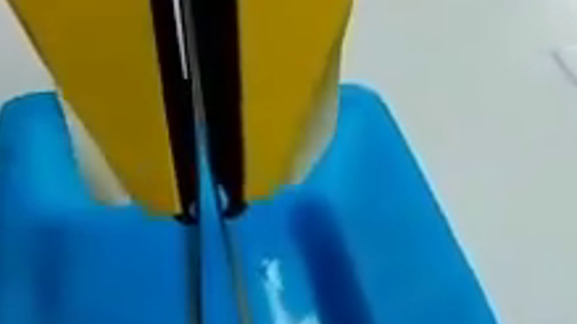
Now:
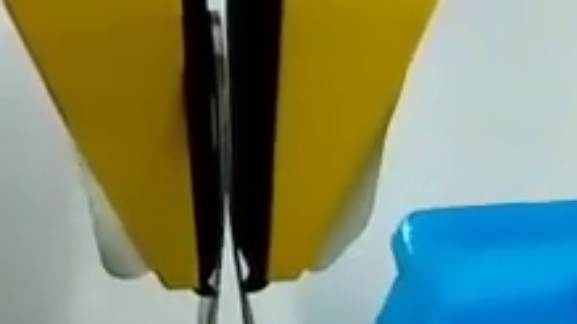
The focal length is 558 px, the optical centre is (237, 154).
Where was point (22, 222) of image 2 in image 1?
out of view
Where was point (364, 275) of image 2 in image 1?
hidden
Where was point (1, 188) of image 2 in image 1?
out of view
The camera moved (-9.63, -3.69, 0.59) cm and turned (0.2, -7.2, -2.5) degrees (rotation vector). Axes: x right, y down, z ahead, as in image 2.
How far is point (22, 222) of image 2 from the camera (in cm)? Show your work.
Match in image 1: out of view, so can't triangulate
Depth by eye ≈ 21.3 cm
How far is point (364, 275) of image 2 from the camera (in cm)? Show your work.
Match in image 1: hidden, so can't triangulate
Depth by eye ≈ 20.6 cm
